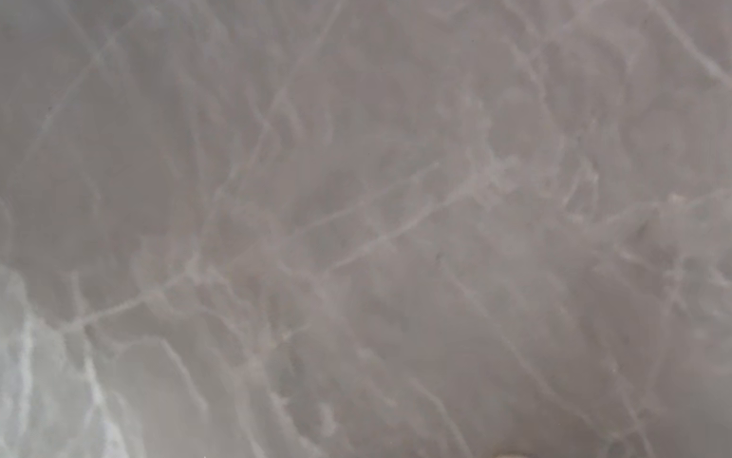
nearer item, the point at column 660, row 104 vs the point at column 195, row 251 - The point at column 660, row 104.
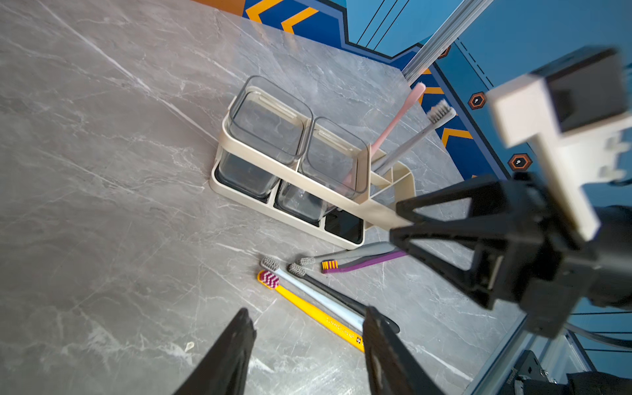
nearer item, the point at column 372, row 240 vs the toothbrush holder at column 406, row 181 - The toothbrush holder at column 406, row 181.
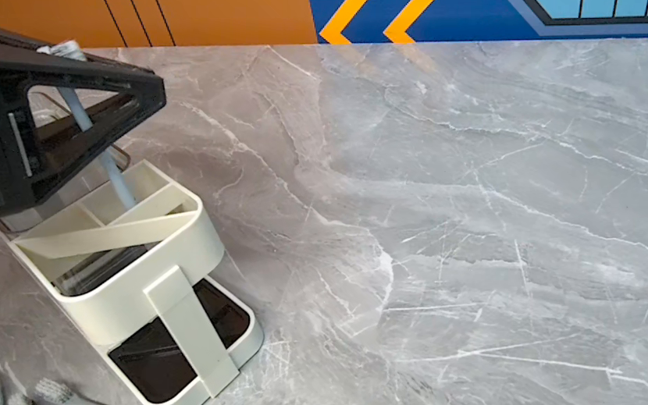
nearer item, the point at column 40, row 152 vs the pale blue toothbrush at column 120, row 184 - The point at column 40, row 152.
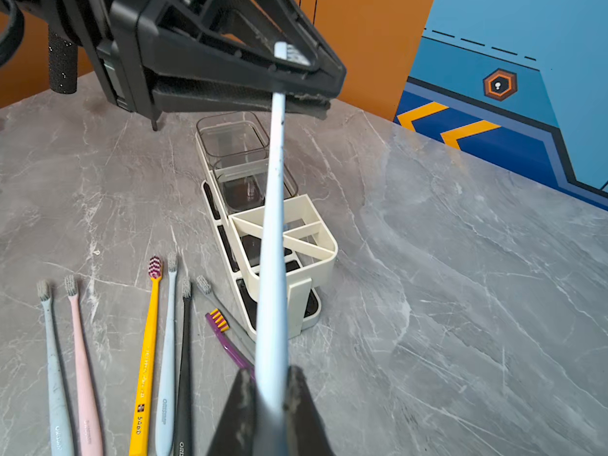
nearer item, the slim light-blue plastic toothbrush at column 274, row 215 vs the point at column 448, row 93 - The slim light-blue plastic toothbrush at column 274, row 215.
